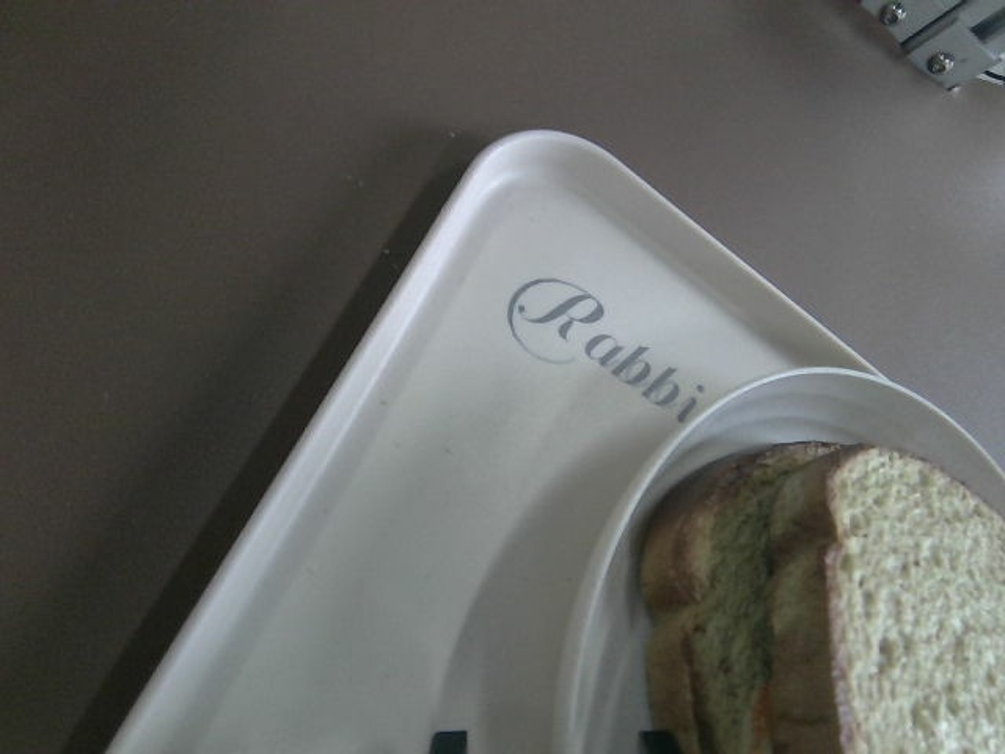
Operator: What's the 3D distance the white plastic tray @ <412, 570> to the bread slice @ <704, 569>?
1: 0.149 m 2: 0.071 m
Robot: 2
